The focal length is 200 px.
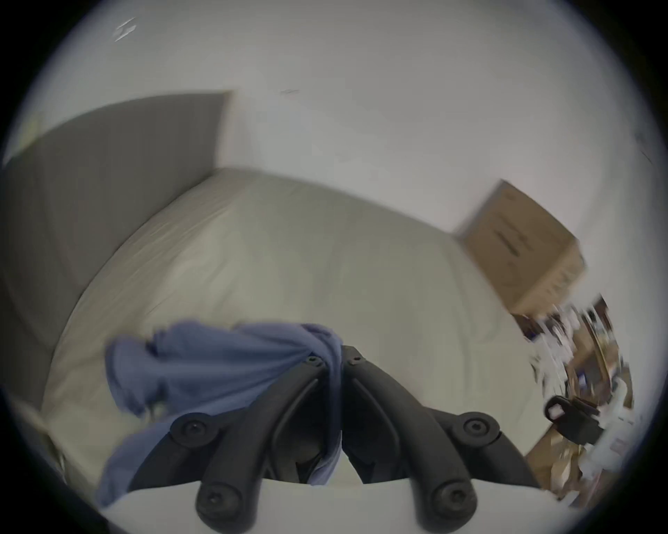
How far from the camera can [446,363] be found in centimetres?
41.7

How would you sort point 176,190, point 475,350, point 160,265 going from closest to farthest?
point 160,265
point 475,350
point 176,190

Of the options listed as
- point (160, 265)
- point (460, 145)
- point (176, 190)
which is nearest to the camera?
point (160, 265)

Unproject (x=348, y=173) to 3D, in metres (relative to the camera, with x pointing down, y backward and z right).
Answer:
(-0.448, -0.872, 0.066)

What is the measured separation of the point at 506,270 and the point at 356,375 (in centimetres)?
103.9

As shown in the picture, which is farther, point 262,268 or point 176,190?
point 176,190

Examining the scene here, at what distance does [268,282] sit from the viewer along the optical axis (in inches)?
17.38

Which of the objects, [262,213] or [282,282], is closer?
[282,282]

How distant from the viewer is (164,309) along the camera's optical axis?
0.292m

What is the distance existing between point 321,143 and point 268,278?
2.188 feet

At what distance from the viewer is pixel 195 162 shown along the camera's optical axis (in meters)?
0.654

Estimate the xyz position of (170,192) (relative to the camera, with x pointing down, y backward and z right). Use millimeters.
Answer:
(-286, -542, -615)

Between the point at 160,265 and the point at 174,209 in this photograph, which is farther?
the point at 174,209

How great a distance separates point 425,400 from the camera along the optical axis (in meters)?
0.329

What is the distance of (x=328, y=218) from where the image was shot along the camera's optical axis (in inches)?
30.60

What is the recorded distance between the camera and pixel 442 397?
1.118 ft

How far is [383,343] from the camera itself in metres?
0.417

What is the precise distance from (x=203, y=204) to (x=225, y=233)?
21.3cm

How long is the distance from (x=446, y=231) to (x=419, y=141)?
0.603 metres

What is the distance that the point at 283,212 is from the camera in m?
0.703

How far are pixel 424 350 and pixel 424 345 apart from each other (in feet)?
0.054

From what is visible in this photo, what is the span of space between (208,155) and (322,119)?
0.559 metres

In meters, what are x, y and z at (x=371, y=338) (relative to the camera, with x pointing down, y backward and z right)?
(0.158, -0.417, 0.082)
